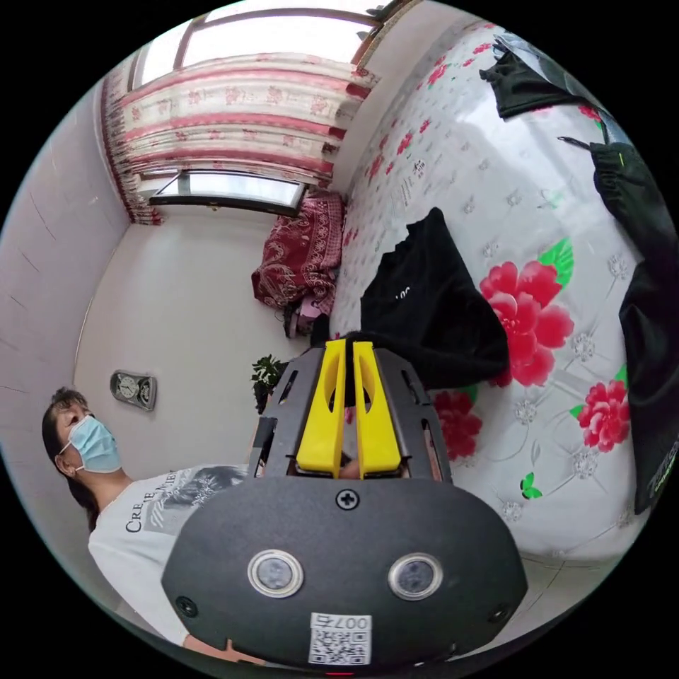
Judge whether the surface at (213, 409) lies more than 40 in away from the camera. (yes/no)
yes
distance from camera to the surface at (247, 327) (inches)? Digits only.
72
Find the real distance, not the image one, between the surface at (367, 502) and the surface at (213, 409). Give it in inches. Digits only.
80
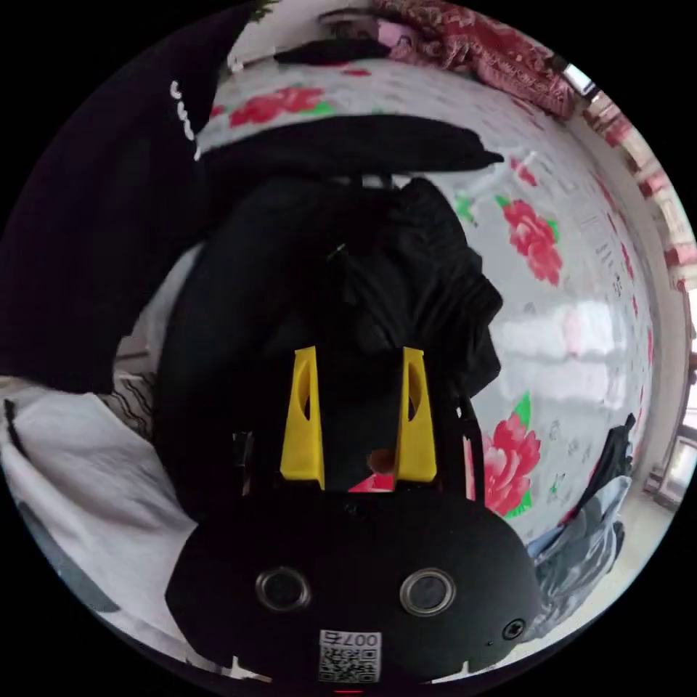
Judge whether the surface at (515, 262) lies more than 20 in away from the camera. (yes/no)
no
distance from camera to the surface at (516, 395) (inches)? Digits only.
10
Find the real distance, not the image one, between the surface at (515, 262) and the surface at (498, 232). Give it in inches. Digits only.
2
